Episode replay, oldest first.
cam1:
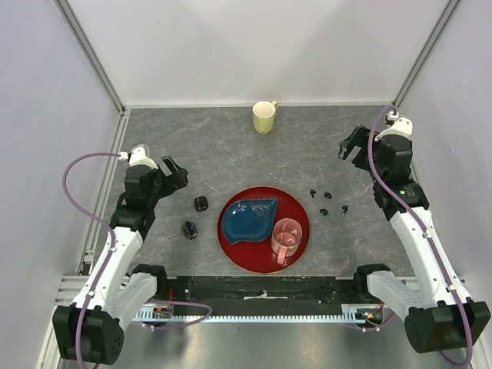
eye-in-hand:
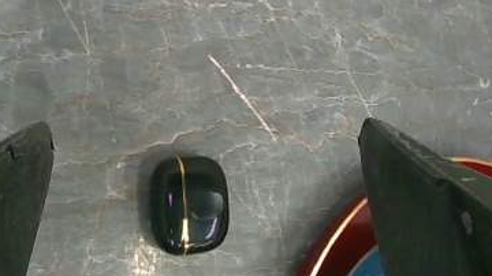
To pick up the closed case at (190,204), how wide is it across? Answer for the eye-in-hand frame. 1.7in
